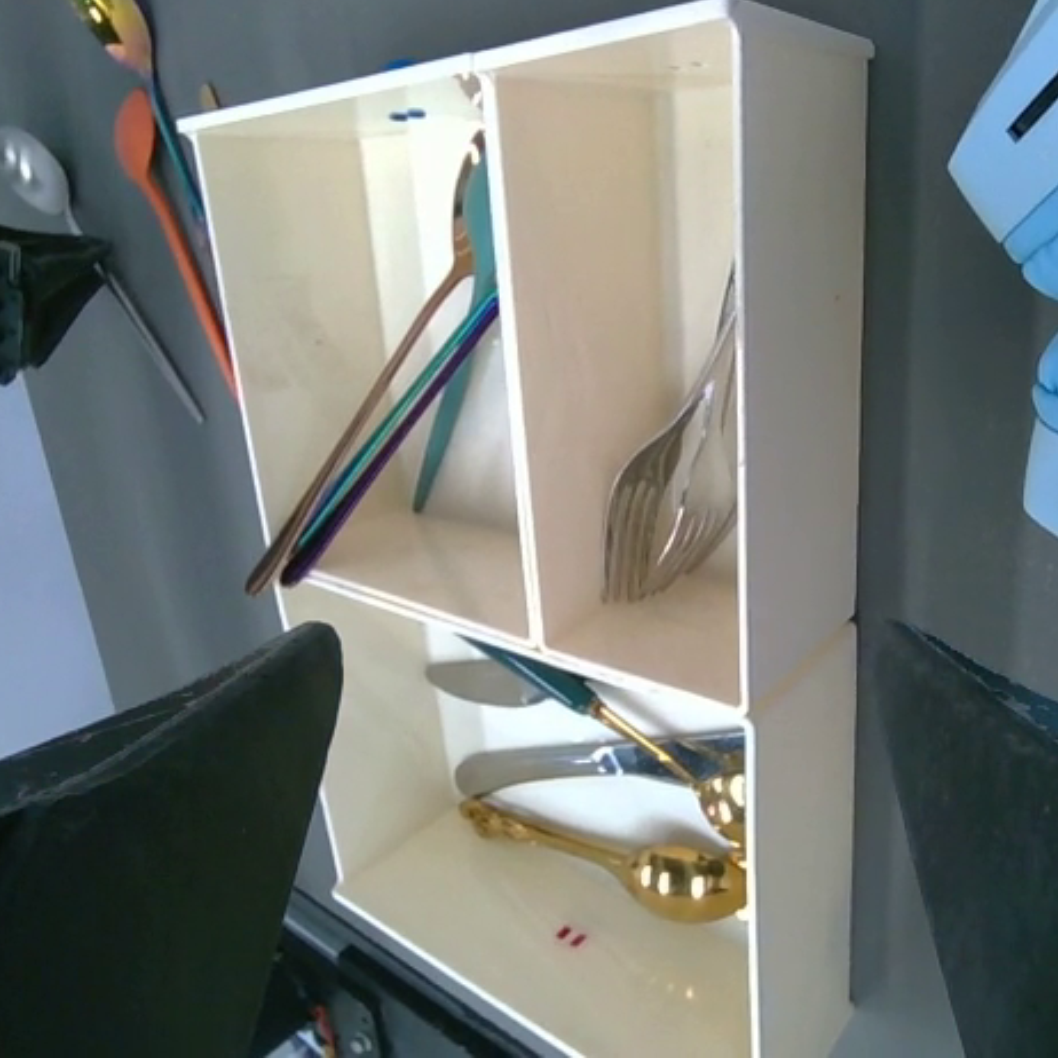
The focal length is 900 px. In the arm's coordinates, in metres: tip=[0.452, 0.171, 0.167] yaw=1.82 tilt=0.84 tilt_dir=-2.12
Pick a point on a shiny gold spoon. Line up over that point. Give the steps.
Shiny gold spoon: at (681, 885)
Spot straight below the gripper: (919, 466)
Gap right in the image ≈ -0.074 m
Gap up in the image ≈ -0.180 m
Image right, in the arm's axes = (cos(yaw), sin(yaw)) = (cos(1.82), sin(1.82)) = (-0.247, 0.969)
Image up, in the arm's axes = (-sin(yaw), cos(yaw)) = (-0.969, -0.247)
Move = gap right × image right + gap up × image up = -0.074 × (-0.247, 0.969) + (-0.180) × (-0.969, -0.247) = (0.193, -0.027) m
New position = tip + move = (0.452, 0.171) + (0.193, -0.027) = (0.645, 0.144) m
Distance to move = √(0.193² + (-0.027)²) = 0.195 m
Already lined up (within 0.02 m)? 0.195 ≥ 0.02, so no
